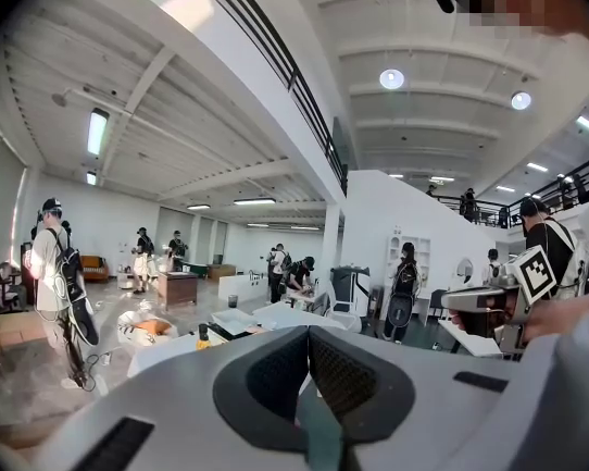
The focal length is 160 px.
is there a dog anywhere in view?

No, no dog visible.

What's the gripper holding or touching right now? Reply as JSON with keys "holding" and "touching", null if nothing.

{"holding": null, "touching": null}

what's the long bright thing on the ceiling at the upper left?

A light fixture

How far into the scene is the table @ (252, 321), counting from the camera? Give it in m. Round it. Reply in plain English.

The camera sees the table @ (252, 321) at a depth of 0.8 m.

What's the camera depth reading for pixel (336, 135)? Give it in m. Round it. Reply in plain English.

The distance between the lens and pixel (336, 135) is 4.7 m.

